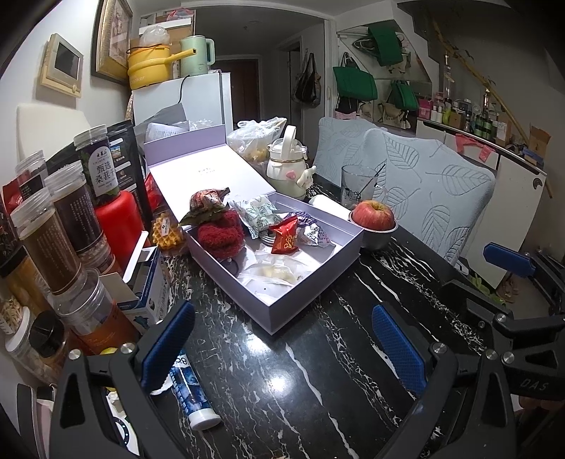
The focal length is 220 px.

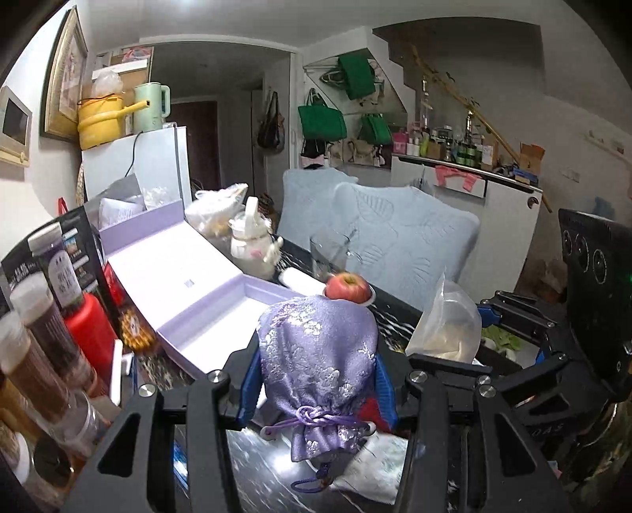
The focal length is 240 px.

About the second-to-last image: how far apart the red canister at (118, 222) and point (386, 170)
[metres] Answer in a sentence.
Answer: My estimate is 0.68 metres.
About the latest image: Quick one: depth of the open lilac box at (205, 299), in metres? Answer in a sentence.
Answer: It's roughly 0.41 metres from the lens.
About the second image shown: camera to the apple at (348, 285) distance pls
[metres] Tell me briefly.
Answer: 0.41 metres or so.
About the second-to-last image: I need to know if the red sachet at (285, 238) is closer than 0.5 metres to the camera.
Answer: yes
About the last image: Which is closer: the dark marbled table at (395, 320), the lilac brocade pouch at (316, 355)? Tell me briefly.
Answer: The lilac brocade pouch.
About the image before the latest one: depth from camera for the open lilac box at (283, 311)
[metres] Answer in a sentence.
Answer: The open lilac box at (283, 311) sits about 0.25 metres away.
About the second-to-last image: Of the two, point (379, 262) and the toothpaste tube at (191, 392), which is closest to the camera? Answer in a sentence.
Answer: The nearer one is the toothpaste tube at (191, 392).
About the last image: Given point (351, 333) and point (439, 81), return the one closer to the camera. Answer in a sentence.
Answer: That would be point (351, 333).
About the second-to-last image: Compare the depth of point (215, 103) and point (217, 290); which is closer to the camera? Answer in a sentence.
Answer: The closer one is point (217, 290).
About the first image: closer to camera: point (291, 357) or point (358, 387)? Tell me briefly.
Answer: Should be point (358, 387).
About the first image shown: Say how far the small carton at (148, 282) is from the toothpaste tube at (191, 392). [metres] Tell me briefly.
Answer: Straight line: 0.15 metres.
